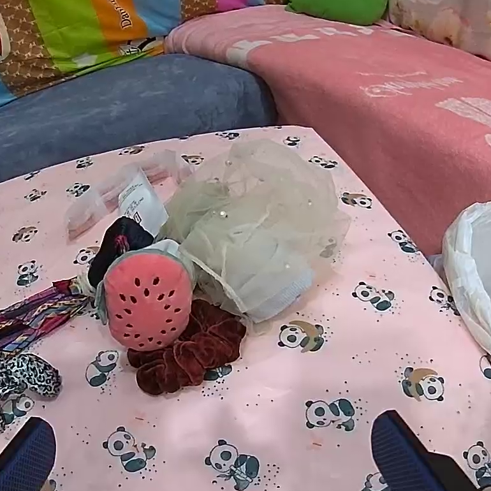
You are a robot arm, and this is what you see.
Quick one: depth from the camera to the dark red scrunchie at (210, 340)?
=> 27cm
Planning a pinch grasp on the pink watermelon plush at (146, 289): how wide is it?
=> 6cm
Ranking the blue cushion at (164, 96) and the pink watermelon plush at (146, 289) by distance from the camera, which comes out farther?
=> the blue cushion
